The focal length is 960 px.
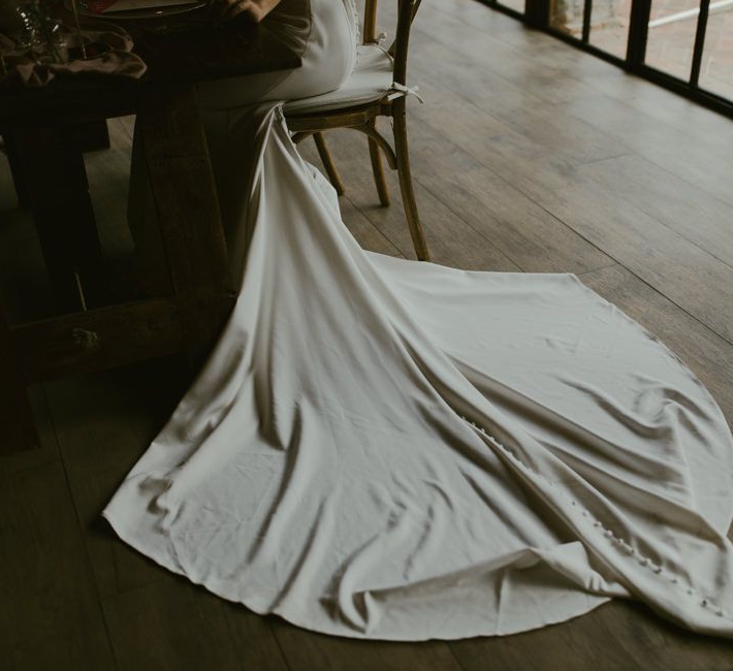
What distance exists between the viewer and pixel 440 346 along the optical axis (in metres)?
2.01

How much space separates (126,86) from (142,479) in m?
0.69

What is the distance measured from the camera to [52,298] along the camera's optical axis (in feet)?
7.73

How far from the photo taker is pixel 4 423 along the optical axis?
5.98 ft

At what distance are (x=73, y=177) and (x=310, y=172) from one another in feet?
1.74

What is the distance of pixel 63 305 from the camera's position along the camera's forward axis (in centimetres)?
227

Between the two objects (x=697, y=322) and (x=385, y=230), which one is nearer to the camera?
(x=697, y=322)

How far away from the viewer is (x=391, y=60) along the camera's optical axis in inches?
93.7

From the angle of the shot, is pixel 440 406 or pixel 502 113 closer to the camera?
pixel 440 406

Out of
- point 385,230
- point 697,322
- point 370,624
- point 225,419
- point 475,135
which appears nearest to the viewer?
point 370,624

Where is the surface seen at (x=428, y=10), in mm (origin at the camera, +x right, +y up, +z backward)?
(295, 1533, -4526)

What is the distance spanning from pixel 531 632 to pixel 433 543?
0.22 metres

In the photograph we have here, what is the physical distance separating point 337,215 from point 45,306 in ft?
2.65

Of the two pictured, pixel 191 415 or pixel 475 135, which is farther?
pixel 475 135

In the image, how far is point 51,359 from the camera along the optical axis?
1.81m

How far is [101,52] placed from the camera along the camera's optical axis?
1.72m

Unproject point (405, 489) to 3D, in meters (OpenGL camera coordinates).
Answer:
(0.07, -0.27, -1.69)

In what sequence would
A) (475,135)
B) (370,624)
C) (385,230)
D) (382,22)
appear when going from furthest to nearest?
(382,22), (475,135), (385,230), (370,624)

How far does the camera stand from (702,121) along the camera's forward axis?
3.26 m

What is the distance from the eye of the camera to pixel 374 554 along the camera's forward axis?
155 cm

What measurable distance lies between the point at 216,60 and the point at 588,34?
2587mm

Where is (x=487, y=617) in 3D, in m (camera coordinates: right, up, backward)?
(0.18, -0.43, -1.46)

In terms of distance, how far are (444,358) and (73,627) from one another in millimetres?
848
